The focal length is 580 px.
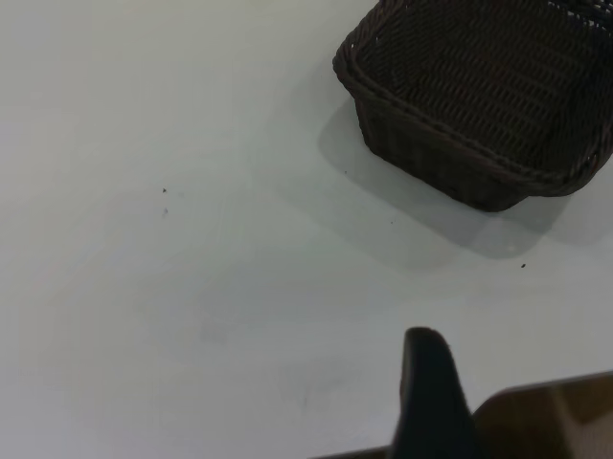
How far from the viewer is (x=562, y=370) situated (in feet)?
1.377

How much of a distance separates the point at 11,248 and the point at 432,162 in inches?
13.37

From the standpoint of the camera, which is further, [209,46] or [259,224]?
[209,46]

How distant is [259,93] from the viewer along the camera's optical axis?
537mm

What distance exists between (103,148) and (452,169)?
11.68 inches

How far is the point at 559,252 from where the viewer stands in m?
0.461

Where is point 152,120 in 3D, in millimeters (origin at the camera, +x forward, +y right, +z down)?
(526, -143, -104)

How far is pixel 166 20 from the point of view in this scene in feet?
1.896

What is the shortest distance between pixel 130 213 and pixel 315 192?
153 mm

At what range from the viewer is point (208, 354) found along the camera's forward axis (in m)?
0.430

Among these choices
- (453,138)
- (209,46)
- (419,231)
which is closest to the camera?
(453,138)

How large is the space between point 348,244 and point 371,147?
0.298 feet

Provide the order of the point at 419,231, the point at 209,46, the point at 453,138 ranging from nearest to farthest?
the point at 453,138
the point at 419,231
the point at 209,46

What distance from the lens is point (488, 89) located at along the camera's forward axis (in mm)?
508

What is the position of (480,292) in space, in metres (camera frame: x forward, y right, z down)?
(0.447, 0.127, 0.042)

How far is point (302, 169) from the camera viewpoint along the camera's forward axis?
1.641 ft

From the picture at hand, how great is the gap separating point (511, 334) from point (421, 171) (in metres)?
0.144

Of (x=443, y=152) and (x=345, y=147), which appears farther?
(x=345, y=147)

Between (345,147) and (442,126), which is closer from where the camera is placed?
(442,126)

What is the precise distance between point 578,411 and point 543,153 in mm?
199

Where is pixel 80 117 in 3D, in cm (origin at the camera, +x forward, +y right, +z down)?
(52.9, -20.7, -10.7)

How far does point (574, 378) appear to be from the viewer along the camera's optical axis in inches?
16.46

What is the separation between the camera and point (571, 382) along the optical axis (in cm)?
41.9
